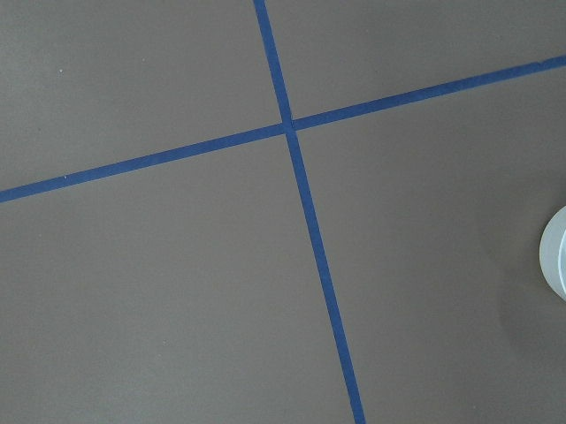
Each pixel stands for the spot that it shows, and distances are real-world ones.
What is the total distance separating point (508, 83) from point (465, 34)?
0.194ft

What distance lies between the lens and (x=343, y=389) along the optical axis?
0.38m

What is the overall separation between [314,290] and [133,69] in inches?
10.09

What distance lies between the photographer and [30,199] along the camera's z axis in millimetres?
368

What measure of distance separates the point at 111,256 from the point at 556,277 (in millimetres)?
385

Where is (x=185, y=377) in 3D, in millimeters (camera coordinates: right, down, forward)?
(-90, 151, 378)

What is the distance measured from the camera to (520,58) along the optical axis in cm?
37.0

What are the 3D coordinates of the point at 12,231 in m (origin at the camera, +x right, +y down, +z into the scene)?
(-0.244, 0.016, 0.369)

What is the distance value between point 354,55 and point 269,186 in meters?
0.14

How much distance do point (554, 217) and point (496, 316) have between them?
103mm

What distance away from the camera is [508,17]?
0.37 meters

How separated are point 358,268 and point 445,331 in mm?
100

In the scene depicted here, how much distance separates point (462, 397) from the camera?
0.38 meters

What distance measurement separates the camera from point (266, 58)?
14.41 inches

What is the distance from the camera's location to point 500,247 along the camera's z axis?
37.7 centimetres

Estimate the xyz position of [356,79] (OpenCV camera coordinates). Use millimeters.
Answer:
(66, -121, 368)

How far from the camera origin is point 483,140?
1.222 feet

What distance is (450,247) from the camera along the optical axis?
37.6 cm
